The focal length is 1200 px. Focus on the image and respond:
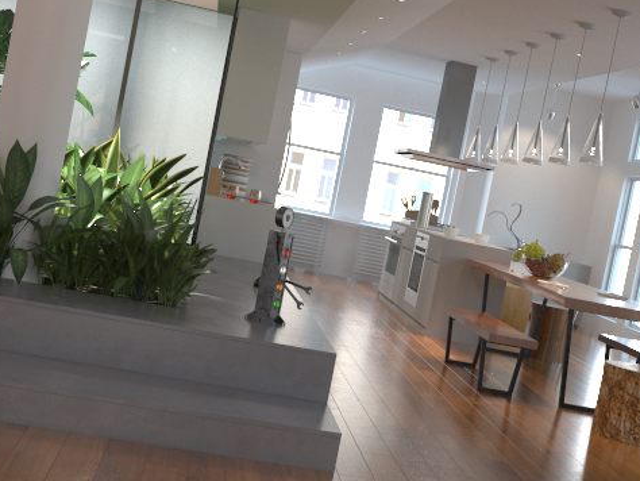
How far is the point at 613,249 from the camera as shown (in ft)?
44.2

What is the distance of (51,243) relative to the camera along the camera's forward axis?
5.62 metres

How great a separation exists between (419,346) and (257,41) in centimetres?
265

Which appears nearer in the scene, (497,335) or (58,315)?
(58,315)

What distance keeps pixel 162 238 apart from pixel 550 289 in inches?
108

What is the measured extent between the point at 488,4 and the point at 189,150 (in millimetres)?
2934

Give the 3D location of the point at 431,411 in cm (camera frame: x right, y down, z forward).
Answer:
(59, 91, 634)

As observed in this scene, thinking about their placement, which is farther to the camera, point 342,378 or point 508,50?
point 508,50

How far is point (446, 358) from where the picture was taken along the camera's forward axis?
27.7ft

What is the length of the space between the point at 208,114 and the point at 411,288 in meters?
2.43

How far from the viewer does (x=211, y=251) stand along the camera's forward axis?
246 inches

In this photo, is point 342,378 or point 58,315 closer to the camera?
point 58,315

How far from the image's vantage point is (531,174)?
14.2m

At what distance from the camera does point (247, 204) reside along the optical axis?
943cm

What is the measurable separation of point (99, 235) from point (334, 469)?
193 centimetres

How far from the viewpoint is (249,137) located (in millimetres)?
9396

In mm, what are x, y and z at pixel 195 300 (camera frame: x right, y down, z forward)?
(-625, 305, 6145)

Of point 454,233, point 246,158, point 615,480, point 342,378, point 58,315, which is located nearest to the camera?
point 58,315

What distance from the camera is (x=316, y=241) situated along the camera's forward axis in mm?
14617

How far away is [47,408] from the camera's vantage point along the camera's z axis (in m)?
4.50

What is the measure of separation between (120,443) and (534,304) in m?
5.91

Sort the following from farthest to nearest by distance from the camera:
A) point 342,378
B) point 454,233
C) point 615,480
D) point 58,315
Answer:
point 454,233 > point 342,378 > point 615,480 > point 58,315

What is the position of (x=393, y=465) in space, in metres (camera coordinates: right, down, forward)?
(0.30, 0.92, 4.90)
